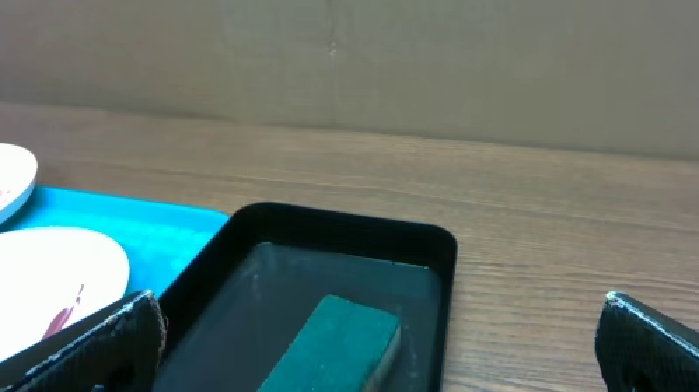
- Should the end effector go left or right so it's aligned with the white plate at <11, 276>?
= left
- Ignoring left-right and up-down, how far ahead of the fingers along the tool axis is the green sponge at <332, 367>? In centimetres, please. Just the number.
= 11.3
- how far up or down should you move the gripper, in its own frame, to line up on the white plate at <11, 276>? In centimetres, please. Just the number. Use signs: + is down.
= 17.1
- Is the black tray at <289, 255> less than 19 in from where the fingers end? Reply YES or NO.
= YES
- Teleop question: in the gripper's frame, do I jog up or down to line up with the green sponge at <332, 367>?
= down
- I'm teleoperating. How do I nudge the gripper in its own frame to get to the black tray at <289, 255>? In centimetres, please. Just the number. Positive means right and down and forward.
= (-7.8, 17.6, 24.9)
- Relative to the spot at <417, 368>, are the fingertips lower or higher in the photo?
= higher
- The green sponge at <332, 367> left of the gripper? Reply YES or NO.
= YES
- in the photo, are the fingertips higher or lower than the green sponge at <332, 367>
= higher
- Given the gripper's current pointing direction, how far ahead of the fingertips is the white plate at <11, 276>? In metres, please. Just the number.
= 0.212
